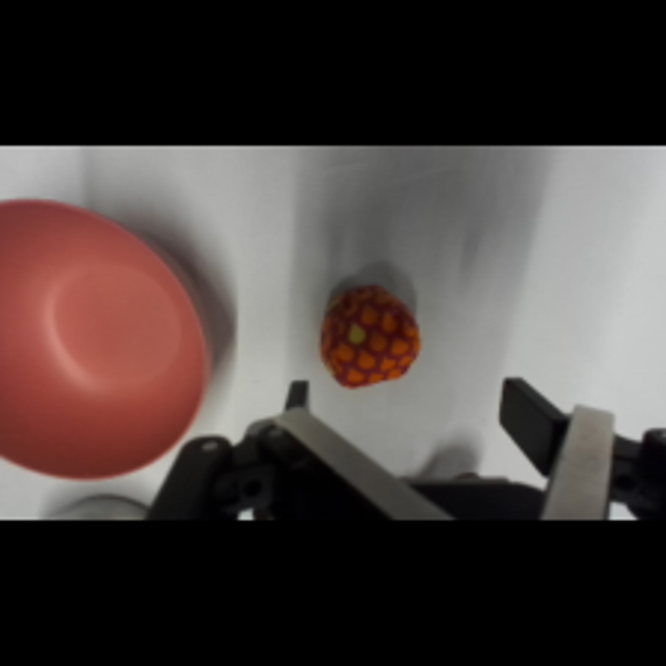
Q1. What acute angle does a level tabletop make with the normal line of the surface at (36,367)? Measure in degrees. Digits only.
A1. 42

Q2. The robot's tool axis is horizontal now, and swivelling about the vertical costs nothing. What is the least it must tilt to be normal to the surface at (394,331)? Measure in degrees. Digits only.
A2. 75

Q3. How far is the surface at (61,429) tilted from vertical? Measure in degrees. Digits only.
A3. 28

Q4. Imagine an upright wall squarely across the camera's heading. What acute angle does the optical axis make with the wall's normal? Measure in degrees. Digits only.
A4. 75

